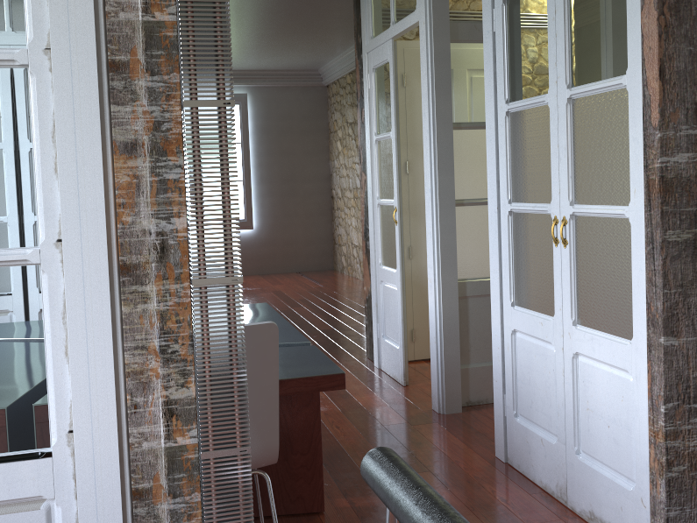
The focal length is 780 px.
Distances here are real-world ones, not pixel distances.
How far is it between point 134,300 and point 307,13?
6397 mm

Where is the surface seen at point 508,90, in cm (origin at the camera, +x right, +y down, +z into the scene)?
(69, -74, 333)

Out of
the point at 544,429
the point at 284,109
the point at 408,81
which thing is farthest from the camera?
the point at 284,109

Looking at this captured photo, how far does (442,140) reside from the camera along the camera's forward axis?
4199 millimetres

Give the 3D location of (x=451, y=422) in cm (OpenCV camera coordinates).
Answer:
(55, 86, 419)

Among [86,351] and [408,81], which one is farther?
[408,81]

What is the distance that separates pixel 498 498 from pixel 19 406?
207 centimetres

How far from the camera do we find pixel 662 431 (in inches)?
79.6

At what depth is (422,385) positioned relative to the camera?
16.3ft

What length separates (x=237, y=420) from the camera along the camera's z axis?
1.79 meters

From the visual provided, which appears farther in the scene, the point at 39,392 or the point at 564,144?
the point at 564,144

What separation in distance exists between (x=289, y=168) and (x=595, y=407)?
910cm

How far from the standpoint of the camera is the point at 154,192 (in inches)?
67.9

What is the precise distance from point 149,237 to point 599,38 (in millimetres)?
1755

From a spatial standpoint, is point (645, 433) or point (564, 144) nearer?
point (645, 433)

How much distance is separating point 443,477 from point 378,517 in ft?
1.60

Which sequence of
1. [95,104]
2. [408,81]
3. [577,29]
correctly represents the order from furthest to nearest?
1. [408,81]
2. [577,29]
3. [95,104]

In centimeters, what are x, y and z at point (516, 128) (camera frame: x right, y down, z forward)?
(72, -57, 328)

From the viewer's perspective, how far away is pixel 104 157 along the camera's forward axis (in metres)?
1.71

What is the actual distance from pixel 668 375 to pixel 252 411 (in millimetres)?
1129

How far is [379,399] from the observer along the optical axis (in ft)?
15.3

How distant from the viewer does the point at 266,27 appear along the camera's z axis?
323 inches

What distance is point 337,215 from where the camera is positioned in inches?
451
